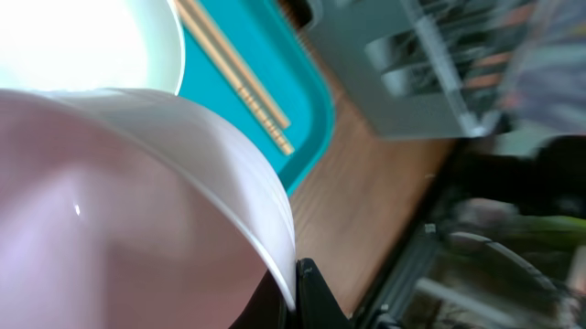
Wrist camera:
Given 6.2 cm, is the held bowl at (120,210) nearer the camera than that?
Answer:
no
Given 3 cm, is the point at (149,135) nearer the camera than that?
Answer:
no
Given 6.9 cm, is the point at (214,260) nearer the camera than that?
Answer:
no
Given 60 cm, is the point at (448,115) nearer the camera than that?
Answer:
yes
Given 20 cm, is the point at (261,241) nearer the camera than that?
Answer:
yes
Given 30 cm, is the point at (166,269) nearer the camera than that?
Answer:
yes
